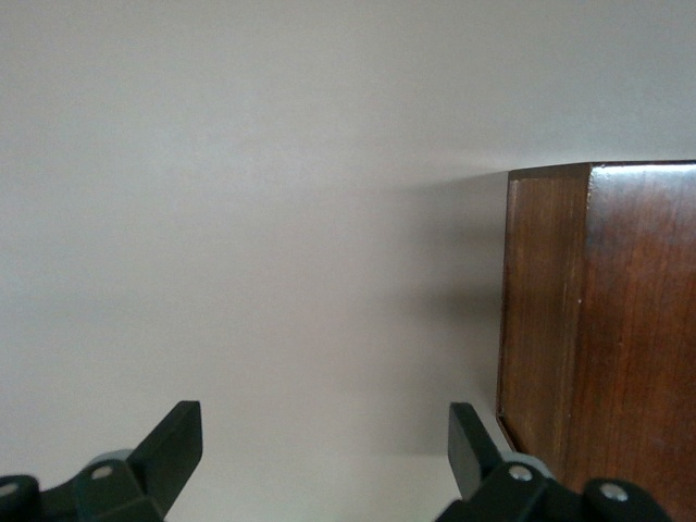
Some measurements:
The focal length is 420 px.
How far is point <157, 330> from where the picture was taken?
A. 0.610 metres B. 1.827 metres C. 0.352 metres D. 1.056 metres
A
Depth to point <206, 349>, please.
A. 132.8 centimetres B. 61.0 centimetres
B
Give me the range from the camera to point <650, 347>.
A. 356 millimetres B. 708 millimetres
A
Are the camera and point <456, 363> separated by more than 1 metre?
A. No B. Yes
A
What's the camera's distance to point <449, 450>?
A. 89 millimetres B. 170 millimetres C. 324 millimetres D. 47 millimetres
B
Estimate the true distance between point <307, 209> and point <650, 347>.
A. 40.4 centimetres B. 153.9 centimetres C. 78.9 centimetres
A
